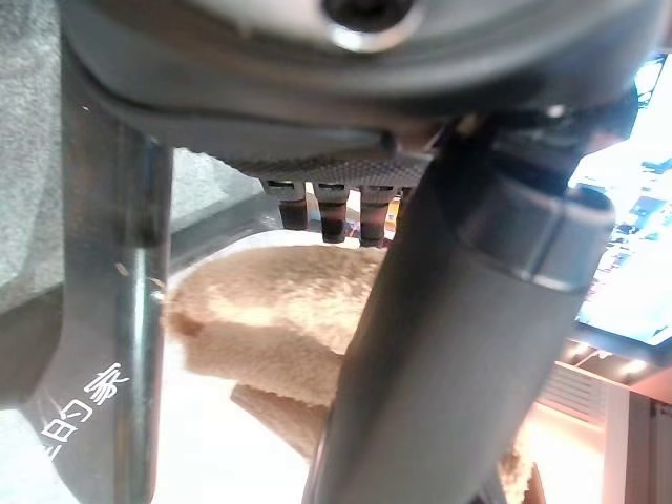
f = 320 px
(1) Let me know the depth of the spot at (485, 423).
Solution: Depth: 0.061m.
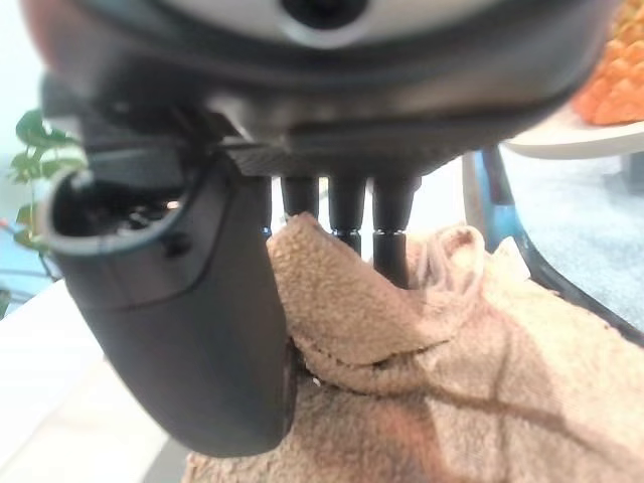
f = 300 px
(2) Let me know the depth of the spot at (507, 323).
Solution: Depth: 0.103m.
